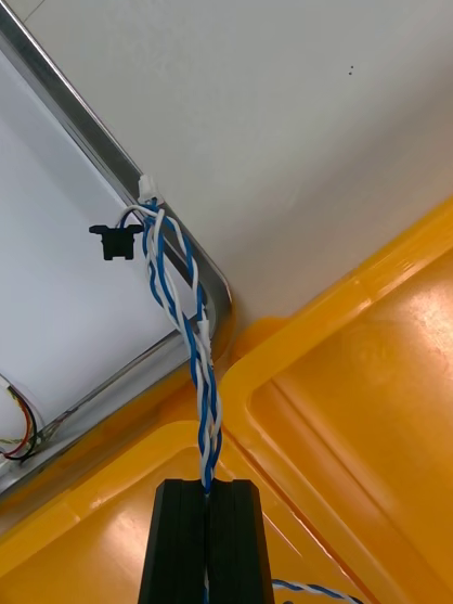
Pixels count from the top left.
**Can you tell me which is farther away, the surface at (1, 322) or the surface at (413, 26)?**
The surface at (1, 322).

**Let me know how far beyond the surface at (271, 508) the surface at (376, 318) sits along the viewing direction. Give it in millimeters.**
41 millimetres.

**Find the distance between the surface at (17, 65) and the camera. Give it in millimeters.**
230 millimetres.

